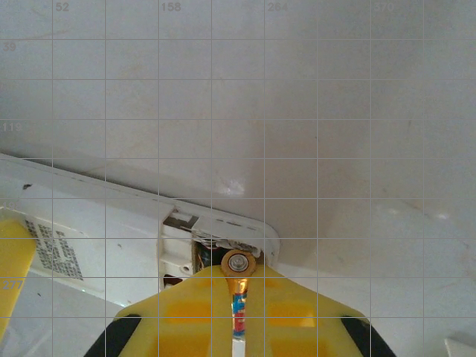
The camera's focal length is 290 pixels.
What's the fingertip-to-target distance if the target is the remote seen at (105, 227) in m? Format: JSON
{"answer_m": 0.048}

